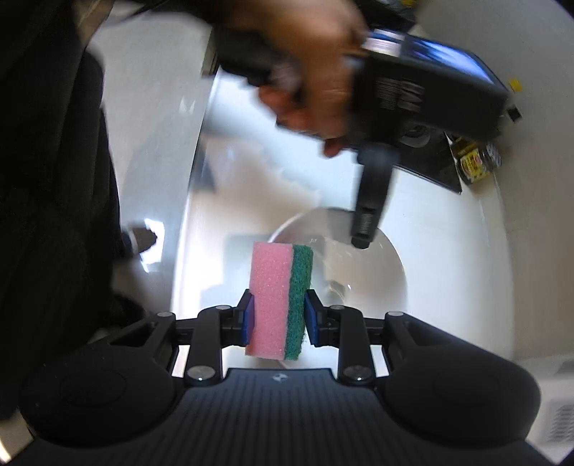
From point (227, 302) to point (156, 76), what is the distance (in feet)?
4.990

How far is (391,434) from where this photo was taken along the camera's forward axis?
0.117 ft

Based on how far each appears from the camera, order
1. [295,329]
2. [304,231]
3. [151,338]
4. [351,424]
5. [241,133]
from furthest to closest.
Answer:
[241,133] > [304,231] > [295,329] > [151,338] > [351,424]

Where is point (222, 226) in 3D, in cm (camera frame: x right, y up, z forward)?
(-6.7, 0.5, 29.4)

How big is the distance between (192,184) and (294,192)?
0.412 feet

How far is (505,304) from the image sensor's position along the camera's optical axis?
1.290 feet

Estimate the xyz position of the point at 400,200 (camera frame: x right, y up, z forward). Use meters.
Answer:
(0.187, 0.048, 0.396)

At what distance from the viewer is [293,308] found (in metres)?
0.126

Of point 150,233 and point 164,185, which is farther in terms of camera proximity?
point 164,185

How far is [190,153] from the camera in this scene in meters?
1.179

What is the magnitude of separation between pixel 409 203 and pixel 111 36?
2.102m

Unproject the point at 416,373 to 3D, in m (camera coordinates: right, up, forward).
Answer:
(0.032, -0.034, 0.051)

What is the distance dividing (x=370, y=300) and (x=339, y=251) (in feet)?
0.234

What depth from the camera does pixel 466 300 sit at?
395mm

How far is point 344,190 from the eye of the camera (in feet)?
1.189

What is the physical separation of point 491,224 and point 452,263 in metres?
0.183

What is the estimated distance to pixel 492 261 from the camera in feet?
1.462

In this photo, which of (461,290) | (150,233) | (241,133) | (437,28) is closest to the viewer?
(241,133)

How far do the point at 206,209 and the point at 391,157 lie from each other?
0.214 m

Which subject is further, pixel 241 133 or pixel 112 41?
pixel 112 41

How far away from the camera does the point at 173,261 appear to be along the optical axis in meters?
1.019

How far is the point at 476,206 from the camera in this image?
18.94 inches
